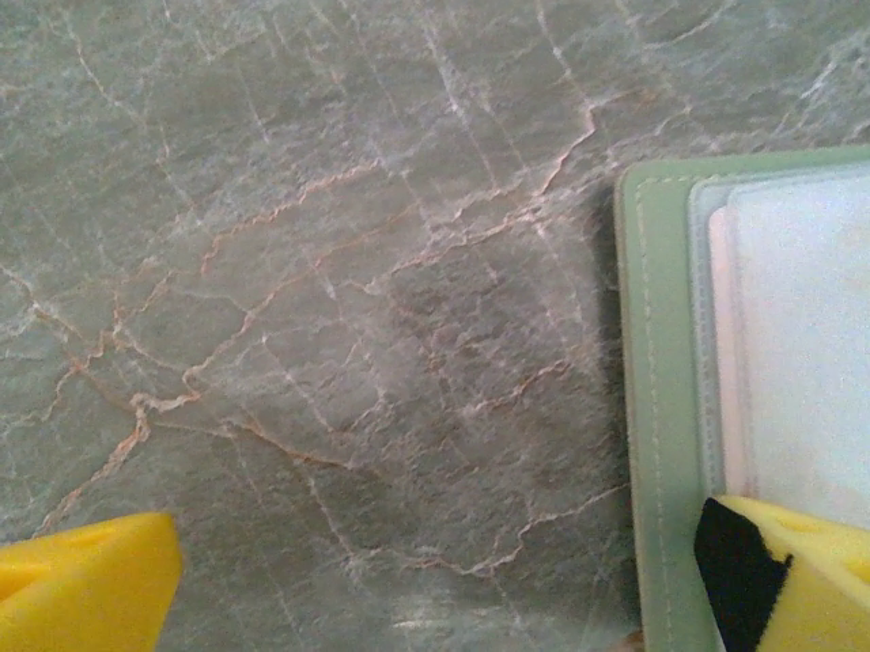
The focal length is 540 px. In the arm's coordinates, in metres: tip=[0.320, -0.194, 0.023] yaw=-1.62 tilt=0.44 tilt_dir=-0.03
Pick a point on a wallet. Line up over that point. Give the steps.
Wallet: pixel (744, 251)
Going straight down, the gripper lands at: (436, 501)
Error right in the picture ≈ 0.055 m
Error up in the picture ≈ 0.047 m
Picture right, in the arm's axes = (cos(yaw), sin(yaw)) = (cos(-1.62), sin(-1.62)) = (-0.049, -0.999)
Picture up, in the arm's axes = (-sin(yaw), cos(yaw)) = (0.999, -0.049)
Move = error right × picture right + error up × picture up = 0.055 × (-0.049, -0.999) + 0.047 × (0.999, -0.049) = (0.044, -0.057) m
Target = tip + move = (0.320, -0.194) + (0.044, -0.057) = (0.364, -0.251) m
Length of the move = √(0.044² + (-0.057)²) = 0.072 m
Already lined up (within 0.02 m)? 0.072 ≥ 0.02, so no
